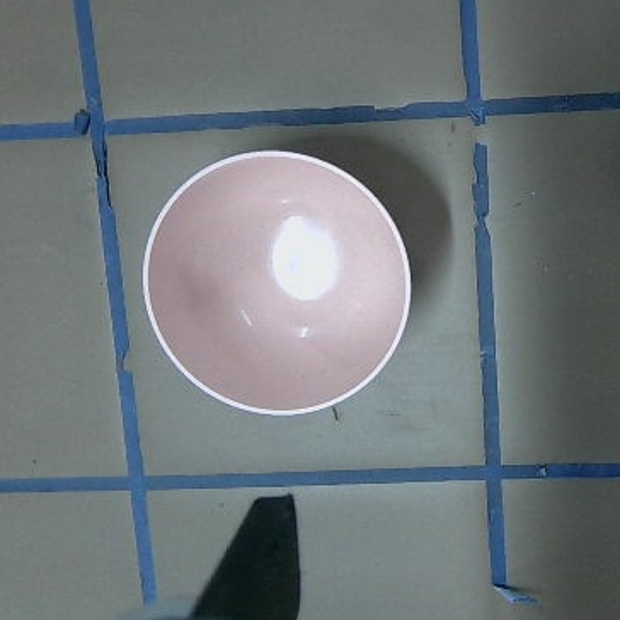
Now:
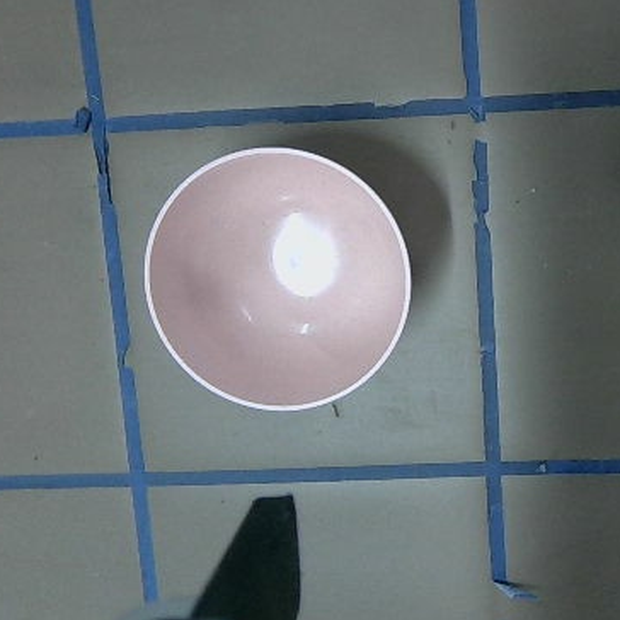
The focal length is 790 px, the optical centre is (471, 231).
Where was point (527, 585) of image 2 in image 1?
[527, 588]
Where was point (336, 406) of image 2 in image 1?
[336, 409]
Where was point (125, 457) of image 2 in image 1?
[123, 460]
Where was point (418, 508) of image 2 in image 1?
[417, 512]
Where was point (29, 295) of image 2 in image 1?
[28, 298]
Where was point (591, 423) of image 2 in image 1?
[592, 426]
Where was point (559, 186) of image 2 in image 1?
[559, 189]
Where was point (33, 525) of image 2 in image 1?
[31, 529]
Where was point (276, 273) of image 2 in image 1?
[275, 276]
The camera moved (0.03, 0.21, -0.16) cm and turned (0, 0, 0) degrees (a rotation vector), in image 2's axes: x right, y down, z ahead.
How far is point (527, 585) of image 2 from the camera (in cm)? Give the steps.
Match in image 1: (527, 588)
Lens distortion: small
Corrected for the turn = (527, 588) rotated by (0, 0, 0) degrees = (527, 588)
Shift in y = 588 - 585 = 3 px, too small to triangulate
Depth ~ 53.5 cm
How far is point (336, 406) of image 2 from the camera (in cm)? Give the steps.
Match in image 1: (336, 409)
Lens distortion: small
Corrected for the turn = (336, 409) rotated by (0, 0, 0) degrees = (336, 409)
Shift in y = 409 - 406 = 3 px, too small to triangulate
Depth ~ 52.2 cm
